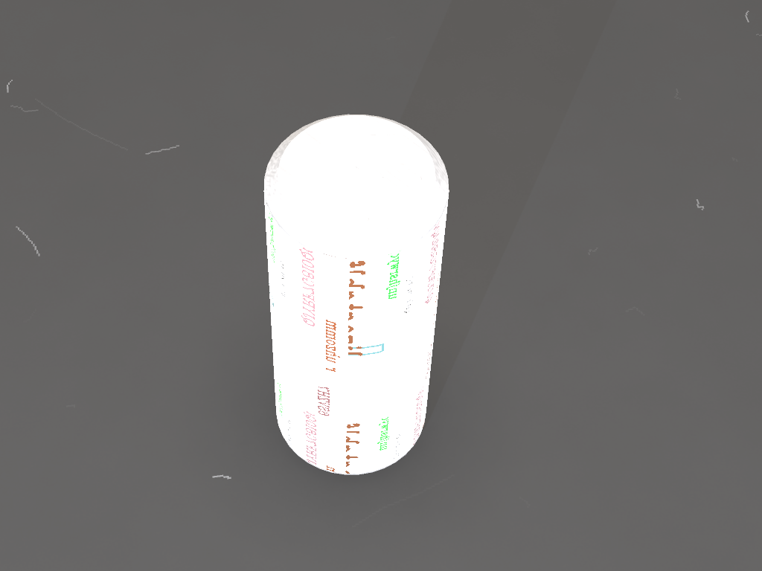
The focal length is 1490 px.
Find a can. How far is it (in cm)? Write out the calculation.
Location: (353, 287)
Opposite edges: (269, 294), (437, 294)
Span in the image = 437 - 269 = 168 px
Real span ≈ 5.1 cm
Depth = focal length × real span / span in the image = 1490 × 5.1 / 168 = 45.2 cm
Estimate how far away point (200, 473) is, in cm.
51.7
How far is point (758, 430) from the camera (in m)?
0.534
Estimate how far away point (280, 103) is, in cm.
61.9
